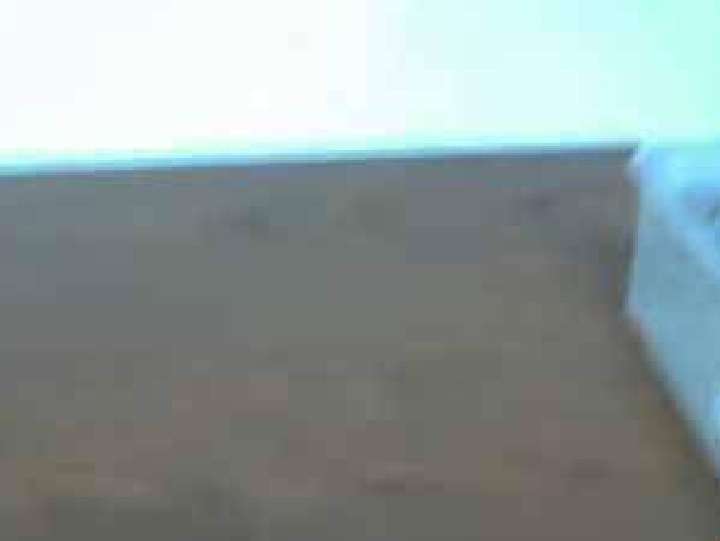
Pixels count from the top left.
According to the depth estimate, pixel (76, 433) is 35.2 centimeters from the camera.
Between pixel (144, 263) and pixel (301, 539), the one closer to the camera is pixel (301, 539).
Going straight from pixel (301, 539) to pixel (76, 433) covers 12.2 centimeters.
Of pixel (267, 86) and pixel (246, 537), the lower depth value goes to pixel (246, 537).
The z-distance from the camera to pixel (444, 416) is 36.3 centimeters.
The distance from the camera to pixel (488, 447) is 34.6 centimeters.
